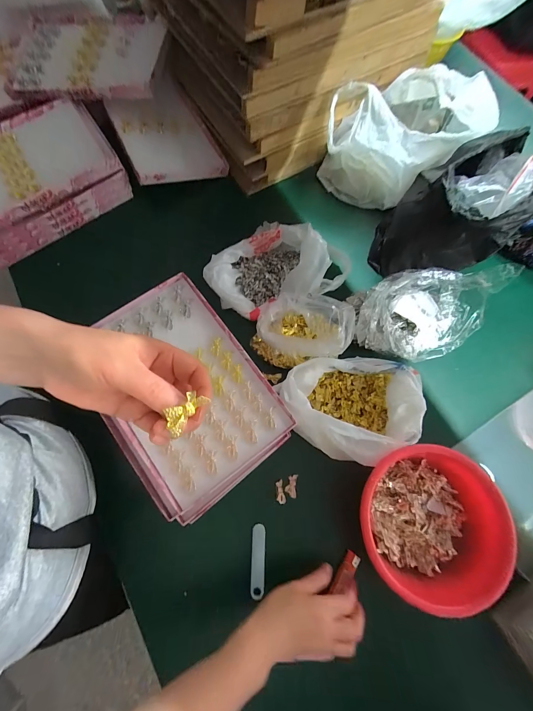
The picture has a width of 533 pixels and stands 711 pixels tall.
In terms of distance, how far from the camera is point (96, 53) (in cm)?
61.7

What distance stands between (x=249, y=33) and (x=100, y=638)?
1664 millimetres

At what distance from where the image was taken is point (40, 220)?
501 millimetres

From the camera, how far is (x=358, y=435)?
412mm

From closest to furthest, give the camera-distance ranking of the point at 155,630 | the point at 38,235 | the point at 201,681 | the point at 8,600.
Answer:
the point at 8,600
the point at 201,681
the point at 155,630
the point at 38,235

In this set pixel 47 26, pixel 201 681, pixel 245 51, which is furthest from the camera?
pixel 47 26

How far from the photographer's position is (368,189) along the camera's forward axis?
581 millimetres

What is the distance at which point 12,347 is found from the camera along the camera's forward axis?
0.200m

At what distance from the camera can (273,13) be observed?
0.384 metres

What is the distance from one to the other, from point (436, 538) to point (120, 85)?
3.422 ft

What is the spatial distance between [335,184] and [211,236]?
0.283 metres

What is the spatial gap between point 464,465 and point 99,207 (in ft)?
2.465

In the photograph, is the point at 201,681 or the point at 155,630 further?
the point at 155,630

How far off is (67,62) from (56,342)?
0.858 meters

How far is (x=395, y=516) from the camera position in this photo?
1.357 feet

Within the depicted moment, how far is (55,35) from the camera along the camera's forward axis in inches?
24.71

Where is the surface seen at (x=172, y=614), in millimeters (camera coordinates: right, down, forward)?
(-131, 359, 385)

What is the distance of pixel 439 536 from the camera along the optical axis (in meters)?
0.417

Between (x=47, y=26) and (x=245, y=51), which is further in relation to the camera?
(x=47, y=26)

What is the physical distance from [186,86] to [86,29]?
0.790 feet

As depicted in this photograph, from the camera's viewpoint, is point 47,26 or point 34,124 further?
point 47,26

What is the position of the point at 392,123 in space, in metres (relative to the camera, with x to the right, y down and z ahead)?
(0.200, -0.369, 0.484)

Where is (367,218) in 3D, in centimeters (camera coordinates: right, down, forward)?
(20.4, -27.5, 60.8)
